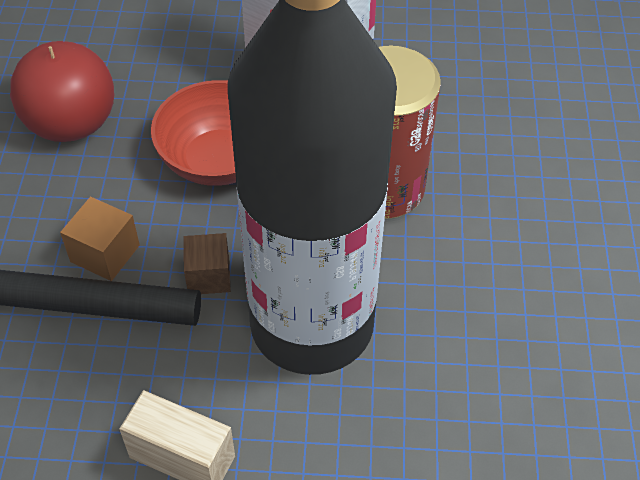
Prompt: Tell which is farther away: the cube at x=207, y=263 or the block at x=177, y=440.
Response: the cube

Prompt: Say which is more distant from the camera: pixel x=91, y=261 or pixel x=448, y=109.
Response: pixel x=448, y=109

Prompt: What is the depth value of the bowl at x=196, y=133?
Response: 80.1 cm

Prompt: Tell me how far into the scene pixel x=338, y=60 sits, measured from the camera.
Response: 47.5 cm

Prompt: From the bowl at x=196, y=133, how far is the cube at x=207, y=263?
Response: 14.8 cm

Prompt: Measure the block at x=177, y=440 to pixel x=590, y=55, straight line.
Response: 50.2 cm

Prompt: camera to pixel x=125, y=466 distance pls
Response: 63.9 cm

